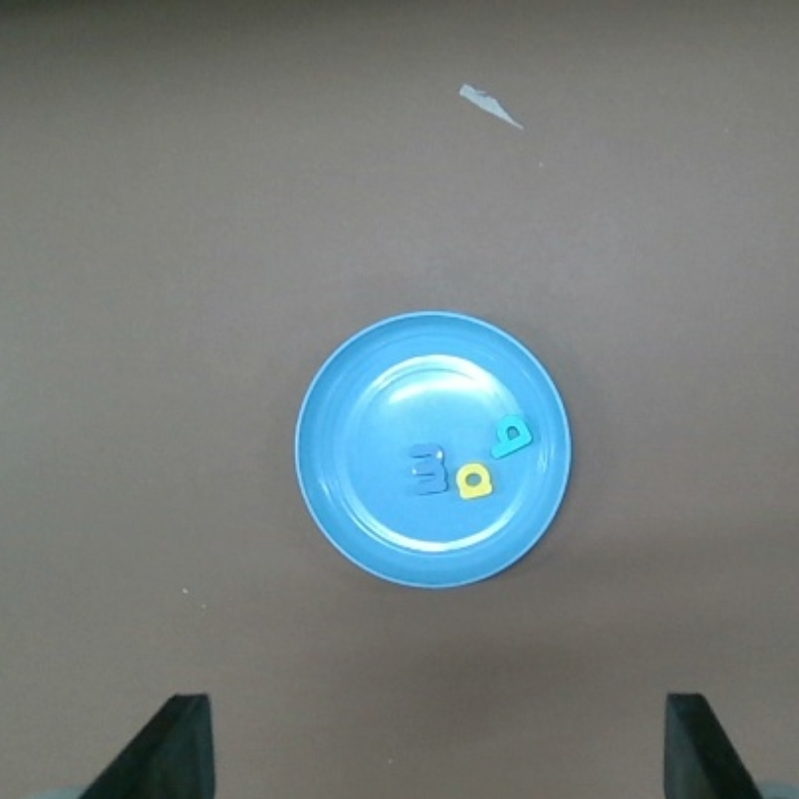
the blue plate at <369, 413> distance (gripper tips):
41.3 centimeters.
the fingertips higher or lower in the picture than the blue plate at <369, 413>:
Lower.
